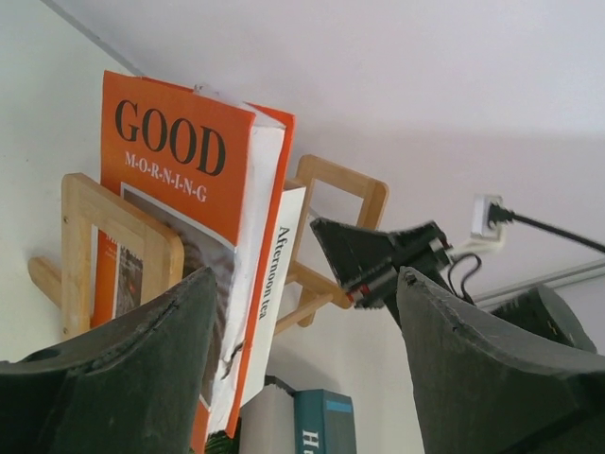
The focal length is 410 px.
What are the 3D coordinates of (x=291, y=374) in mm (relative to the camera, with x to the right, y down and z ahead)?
(-17, 228, 628)

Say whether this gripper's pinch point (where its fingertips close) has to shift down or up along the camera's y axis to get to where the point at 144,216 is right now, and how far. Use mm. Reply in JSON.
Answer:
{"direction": "up", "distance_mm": 26}

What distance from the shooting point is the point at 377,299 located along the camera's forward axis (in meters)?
0.348

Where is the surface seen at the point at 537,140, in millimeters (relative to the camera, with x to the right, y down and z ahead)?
(387, -142, 658)

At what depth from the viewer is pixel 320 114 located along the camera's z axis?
67.4cm

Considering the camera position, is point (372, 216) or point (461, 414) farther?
point (372, 216)

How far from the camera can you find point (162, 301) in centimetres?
10.9

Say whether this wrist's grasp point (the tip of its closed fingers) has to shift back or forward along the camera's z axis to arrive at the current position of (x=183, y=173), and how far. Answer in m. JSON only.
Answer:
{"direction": "forward", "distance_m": 0.124}

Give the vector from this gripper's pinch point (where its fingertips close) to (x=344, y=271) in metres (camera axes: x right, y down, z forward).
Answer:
(0.037, 0.023, 0.223)

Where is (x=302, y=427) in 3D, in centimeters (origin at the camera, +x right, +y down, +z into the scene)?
(0.0, 24.4, 49.2)

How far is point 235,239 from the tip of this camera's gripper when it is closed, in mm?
127

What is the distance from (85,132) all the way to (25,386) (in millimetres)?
562

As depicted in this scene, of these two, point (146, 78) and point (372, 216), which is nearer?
point (146, 78)

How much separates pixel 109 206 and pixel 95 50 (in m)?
0.409

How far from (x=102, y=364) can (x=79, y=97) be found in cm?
58.0

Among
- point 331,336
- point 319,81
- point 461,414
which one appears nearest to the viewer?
point 461,414

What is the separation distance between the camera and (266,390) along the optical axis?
455 millimetres

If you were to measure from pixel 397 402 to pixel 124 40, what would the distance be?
798mm

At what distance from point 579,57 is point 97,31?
2.274ft

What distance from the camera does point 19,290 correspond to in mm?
412

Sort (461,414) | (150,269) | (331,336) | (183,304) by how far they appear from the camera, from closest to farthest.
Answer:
(461,414) → (183,304) → (150,269) → (331,336)

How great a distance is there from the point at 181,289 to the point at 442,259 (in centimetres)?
26.5

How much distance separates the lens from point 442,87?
1.997 ft

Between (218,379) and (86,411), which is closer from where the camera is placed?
(86,411)

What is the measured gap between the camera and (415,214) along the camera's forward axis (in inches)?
32.70

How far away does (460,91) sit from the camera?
0.609 m

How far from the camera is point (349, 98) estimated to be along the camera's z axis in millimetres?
644
